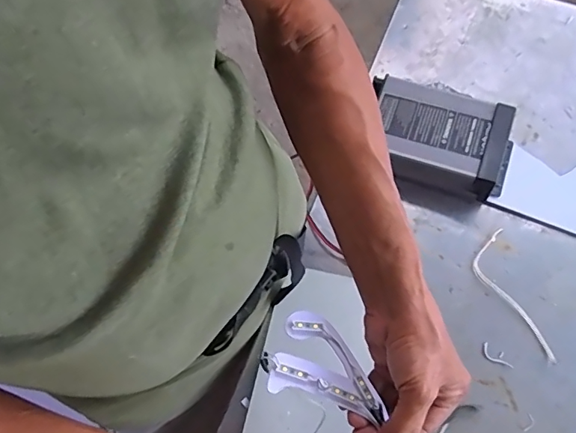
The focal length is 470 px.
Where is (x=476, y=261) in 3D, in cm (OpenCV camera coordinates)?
(22.4, 5.3, 54.0)

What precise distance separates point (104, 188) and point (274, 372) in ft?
0.594

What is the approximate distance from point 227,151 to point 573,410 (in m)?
0.447

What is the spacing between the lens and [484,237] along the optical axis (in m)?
0.554

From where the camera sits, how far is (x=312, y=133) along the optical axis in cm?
38.9

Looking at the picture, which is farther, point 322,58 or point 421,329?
point 322,58

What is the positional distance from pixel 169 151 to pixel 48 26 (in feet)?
0.377

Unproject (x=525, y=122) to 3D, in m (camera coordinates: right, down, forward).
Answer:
(0.314, -0.123, 0.615)

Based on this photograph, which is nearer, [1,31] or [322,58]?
[1,31]

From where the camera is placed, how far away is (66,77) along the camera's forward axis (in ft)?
0.708

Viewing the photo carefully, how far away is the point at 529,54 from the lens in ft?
2.144

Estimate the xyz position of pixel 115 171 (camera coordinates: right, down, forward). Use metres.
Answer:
(-0.099, -0.025, 0.282)

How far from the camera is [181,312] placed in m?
0.318

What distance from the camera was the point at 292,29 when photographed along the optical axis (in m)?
0.360

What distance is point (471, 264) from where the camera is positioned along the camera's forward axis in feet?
1.771

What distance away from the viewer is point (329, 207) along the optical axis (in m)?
0.388

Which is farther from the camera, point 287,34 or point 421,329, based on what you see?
point 287,34

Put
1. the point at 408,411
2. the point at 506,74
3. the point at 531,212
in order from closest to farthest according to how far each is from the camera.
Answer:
1. the point at 408,411
2. the point at 531,212
3. the point at 506,74

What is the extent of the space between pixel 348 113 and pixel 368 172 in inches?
1.88

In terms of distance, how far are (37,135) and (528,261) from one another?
515 millimetres

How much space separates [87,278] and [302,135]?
0.202m

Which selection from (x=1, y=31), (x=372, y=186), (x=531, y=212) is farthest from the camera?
(x=531, y=212)

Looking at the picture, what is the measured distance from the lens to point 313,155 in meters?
0.392
